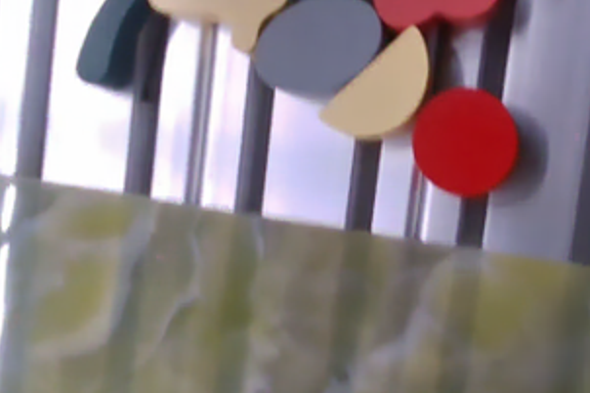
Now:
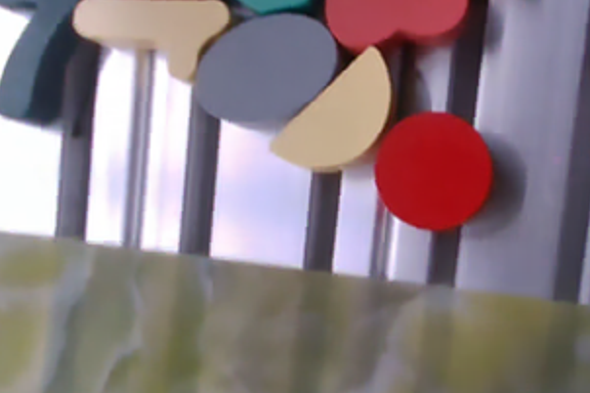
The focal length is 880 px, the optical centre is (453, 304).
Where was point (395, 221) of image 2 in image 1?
[429, 187]
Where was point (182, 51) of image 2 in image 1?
[244, 26]
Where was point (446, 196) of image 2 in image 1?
[475, 165]
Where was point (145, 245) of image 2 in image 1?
[204, 203]
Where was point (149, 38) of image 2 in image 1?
[214, 12]
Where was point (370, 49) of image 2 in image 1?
[411, 28]
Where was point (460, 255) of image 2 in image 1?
[487, 219]
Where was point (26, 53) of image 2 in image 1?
[105, 24]
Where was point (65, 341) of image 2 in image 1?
[129, 289]
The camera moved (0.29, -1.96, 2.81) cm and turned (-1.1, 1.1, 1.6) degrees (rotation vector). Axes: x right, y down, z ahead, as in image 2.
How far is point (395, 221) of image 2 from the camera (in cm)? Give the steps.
Match in image 1: (429, 187)
Lens distortion: small
Corrected for the turn = (429, 187) rotated by (1.1, -1.1, -1.6) degrees = (408, 171)
Parallax in y = 171 - 221 = -50 px
Pixels from centre = 171 - 304 = -133 px
Depth = (focal length × move down - pixels from centre × move ahead) / parallax = (880 × (-1.96) - (-133) × 2.81) / (-50) = (-1724.8 - (-373.73)) / (-50) = -1351.07 / (-50) = 27.0 cm
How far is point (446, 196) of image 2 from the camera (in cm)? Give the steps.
Match in image 1: (475, 165)
Lens distortion: small
Corrected for the turn = (475, 165) rotated by (1.1, -1.1, -1.6) degrees = (454, 147)
Parallax in y = 147 - 196 = -49 px
Pixels from centre = 147 - 304 = -157 px
Depth = (focal length × move down - pixels from centre × move ahead) / parallax = (880 × (-1.96) - (-157) × 2.81) / (-49) = (-1724.8 - (-441.17)) / (-49) = -1283.63 / (-49) = 26.2 cm
